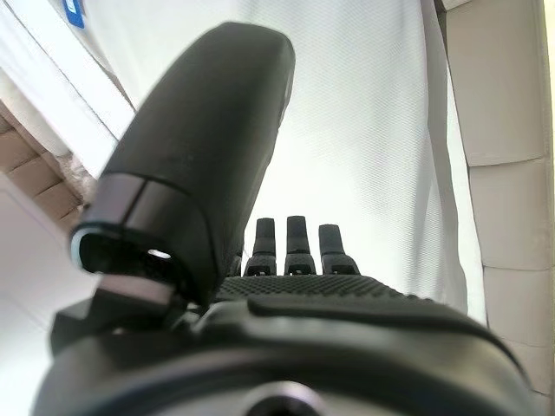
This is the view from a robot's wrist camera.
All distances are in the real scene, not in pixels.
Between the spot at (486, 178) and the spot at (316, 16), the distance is 14 inches.
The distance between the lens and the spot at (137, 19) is 15 inches.
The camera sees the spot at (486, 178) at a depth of 16 inches.
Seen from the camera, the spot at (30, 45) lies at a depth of 28 inches.
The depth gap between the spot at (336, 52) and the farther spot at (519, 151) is 4 inches.
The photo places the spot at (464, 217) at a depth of 18 inches.
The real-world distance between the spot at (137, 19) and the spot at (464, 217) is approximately 24 inches.
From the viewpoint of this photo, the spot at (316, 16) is 10 inches away.
